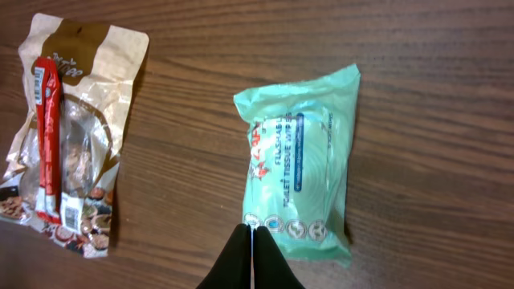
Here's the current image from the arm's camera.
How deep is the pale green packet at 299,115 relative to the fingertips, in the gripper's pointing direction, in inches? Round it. 3 inches
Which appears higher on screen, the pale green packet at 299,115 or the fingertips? The pale green packet at 299,115
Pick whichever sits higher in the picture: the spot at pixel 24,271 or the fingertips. The fingertips
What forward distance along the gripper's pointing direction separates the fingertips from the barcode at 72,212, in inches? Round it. 5 inches
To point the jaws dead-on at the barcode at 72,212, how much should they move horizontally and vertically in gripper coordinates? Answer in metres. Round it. 0.17 metres left; 0.09 metres down
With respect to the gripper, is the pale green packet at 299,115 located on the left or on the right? Right
